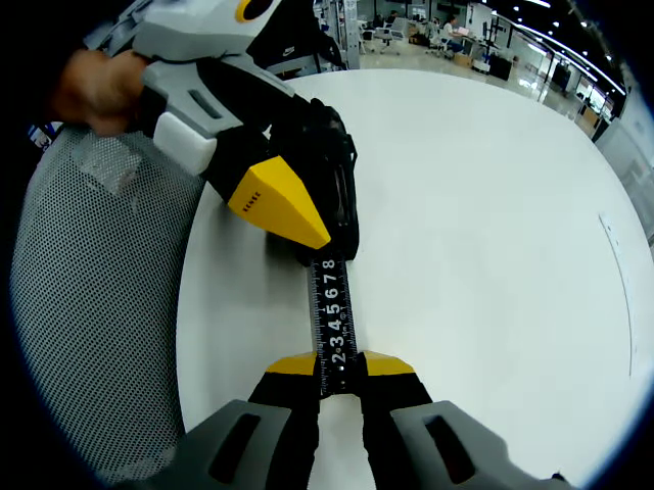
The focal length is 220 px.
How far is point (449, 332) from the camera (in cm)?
12.5
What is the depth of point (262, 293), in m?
0.15
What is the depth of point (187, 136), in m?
0.07
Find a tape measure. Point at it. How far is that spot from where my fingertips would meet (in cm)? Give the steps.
Where the fingertips would meet: at (342, 350), depth ≈ 12.5 cm
Tape measure: at (332, 322), depth ≈ 12.1 cm
Ahead = object depth - fingertip depth = 12.1 - 12.5 = -0.4 cm
Right of the fingertips ≈ -0.6 cm
Down from the fingertips ≈ -2.1 cm
Straight-line distance = sqrt(ahead^2 + right^2 + down^2) = sqrt((-0.4)^2 + (-0.6)^2 + (-2.1)^2) = 2.2 cm
